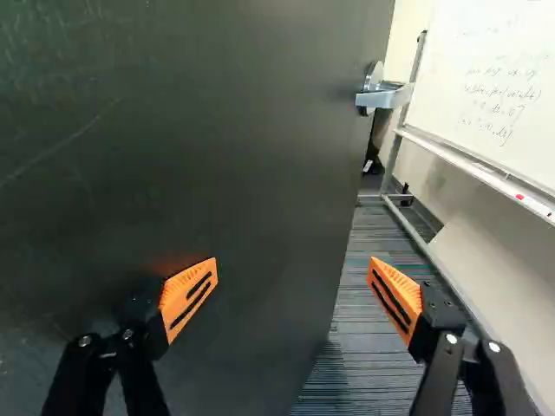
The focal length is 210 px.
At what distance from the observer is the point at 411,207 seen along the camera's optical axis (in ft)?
6.13

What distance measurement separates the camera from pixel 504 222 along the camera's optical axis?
0.92 meters

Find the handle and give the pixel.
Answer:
(384, 96)

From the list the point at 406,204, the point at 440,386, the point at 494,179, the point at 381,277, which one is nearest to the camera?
the point at 440,386

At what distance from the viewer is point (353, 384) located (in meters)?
0.81

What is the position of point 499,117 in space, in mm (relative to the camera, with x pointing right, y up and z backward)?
(860, 403, -803)

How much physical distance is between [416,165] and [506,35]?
3.738 ft

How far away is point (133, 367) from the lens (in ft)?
0.29

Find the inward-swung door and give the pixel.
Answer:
[216,174]

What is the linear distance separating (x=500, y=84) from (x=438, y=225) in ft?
3.29

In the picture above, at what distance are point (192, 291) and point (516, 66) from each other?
4.102 feet

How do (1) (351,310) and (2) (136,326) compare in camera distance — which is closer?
(2) (136,326)

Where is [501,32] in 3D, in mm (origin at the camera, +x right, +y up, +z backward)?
(859, 736, -765)

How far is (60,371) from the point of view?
86 mm

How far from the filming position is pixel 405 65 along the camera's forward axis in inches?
78.19

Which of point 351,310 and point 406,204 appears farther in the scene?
point 406,204

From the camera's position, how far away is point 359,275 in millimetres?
1259

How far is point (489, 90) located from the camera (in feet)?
2.75

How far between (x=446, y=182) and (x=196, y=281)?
5.963 ft
